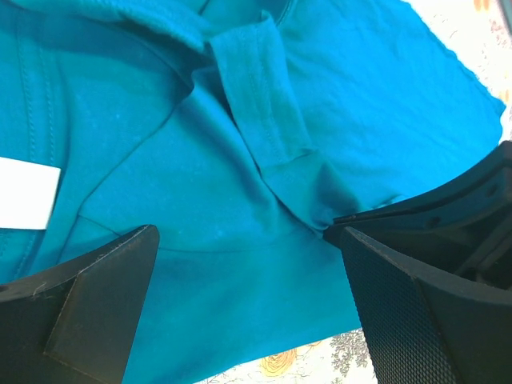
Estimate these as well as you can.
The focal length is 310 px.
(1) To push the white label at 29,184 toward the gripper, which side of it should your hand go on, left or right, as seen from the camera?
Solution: Left
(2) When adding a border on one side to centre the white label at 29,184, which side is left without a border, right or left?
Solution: Right
